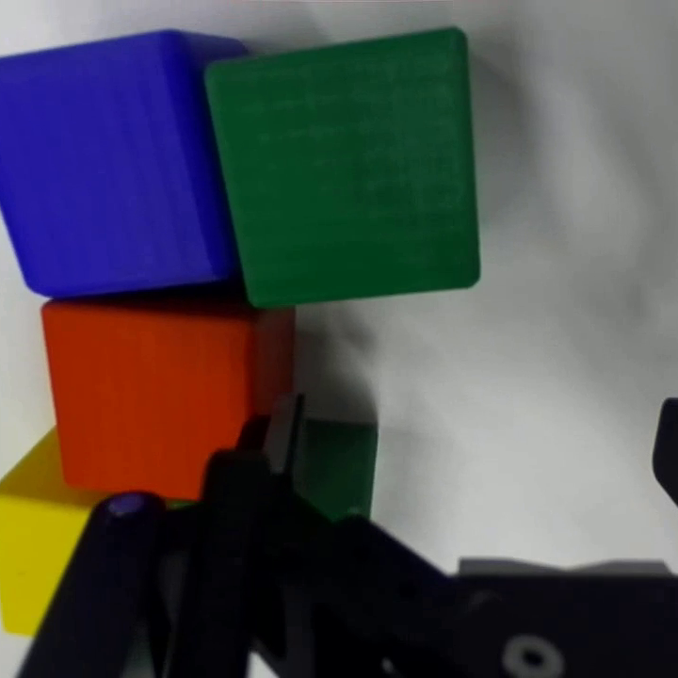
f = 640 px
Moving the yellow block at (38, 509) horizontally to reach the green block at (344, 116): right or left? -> right
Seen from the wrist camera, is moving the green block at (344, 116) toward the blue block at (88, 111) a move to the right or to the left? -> left
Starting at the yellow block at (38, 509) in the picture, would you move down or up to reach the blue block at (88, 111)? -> up
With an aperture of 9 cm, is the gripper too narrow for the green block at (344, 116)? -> no
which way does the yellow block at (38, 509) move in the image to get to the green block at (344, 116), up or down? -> up
